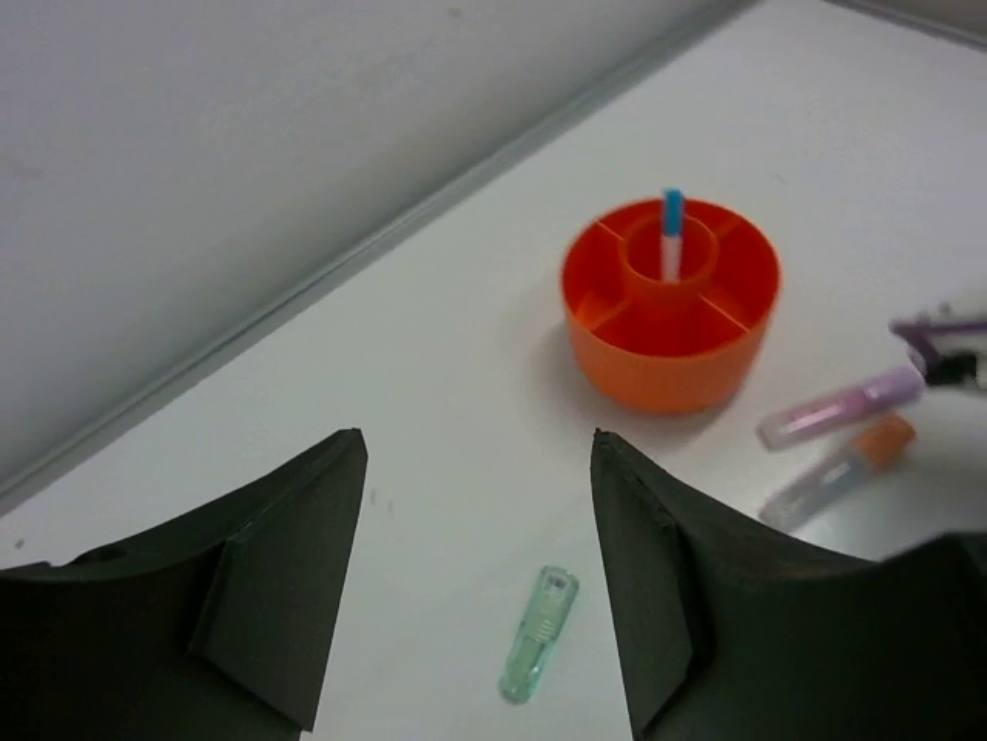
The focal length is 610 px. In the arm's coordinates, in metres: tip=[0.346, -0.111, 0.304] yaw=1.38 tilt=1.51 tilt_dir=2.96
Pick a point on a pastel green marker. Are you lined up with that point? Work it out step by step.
Pastel green marker: at (537, 632)
Where the gripper would land, going straight down: (594, 671)
Gap right in the picture: about -0.033 m
Gap up in the picture: about 0.022 m
Picture right, in the arm's axes = (cos(yaw), sin(yaw)) = (cos(1.38), sin(1.38)) = (0.190, 0.982)
Picture up, in the arm's axes = (-sin(yaw), cos(yaw)) = (-0.982, 0.190)
Move = gap right * picture right + gap up * picture up = -0.033 * (0.190, 0.982) + 0.022 * (-0.982, 0.190) = (-0.028, -0.028) m
Goal = tip + move = (0.346, -0.111) + (-0.028, -0.028) = (0.318, -0.139) m
Distance to move = sqrt((-0.028)^2 + (-0.028)^2) = 0.040 m
Lined up (within 0.02 m)? 0.040 >= 0.02, so no
